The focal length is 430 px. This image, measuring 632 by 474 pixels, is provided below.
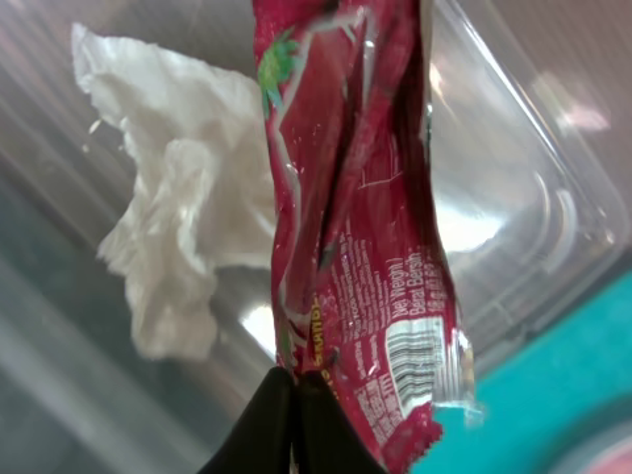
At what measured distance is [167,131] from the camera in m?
0.169

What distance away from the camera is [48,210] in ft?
0.603

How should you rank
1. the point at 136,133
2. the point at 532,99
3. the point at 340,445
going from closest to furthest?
the point at 340,445
the point at 136,133
the point at 532,99

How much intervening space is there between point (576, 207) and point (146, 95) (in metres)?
0.196

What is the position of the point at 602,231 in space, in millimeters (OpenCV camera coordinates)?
(134, -3, 205)

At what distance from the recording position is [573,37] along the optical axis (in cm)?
19.7

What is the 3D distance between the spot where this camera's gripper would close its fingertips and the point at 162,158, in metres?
0.116

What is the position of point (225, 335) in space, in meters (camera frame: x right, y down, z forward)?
(-0.043, 0.046, 0.200)

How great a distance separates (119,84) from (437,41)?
0.135 m

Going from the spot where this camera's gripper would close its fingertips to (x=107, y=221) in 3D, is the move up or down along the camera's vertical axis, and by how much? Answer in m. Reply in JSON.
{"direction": "up", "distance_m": 0.041}

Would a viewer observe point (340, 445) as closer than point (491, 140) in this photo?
Yes

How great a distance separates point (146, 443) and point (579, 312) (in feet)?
0.733

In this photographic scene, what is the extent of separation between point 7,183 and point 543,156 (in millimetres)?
239

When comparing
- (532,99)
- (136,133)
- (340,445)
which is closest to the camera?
(340,445)

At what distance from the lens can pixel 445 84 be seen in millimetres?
190

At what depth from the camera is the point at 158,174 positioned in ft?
0.567

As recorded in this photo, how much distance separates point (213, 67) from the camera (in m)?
0.165

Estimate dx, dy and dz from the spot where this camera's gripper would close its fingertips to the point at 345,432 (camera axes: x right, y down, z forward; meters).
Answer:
(0.010, -0.004, -0.030)

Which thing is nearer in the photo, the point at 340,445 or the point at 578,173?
the point at 340,445

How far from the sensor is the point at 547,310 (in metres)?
0.210

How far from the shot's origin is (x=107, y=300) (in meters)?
0.193

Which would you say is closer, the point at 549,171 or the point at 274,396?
the point at 274,396

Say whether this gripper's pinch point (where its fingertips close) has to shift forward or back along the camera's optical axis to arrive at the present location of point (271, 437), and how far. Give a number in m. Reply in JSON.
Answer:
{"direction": "back", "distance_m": 0.032}

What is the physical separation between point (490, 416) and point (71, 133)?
0.242 metres

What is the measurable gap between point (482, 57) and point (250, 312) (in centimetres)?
15.4

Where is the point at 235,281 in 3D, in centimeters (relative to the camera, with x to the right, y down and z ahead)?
(-3.7, 2.0, 19.5)

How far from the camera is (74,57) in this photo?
17.0 cm
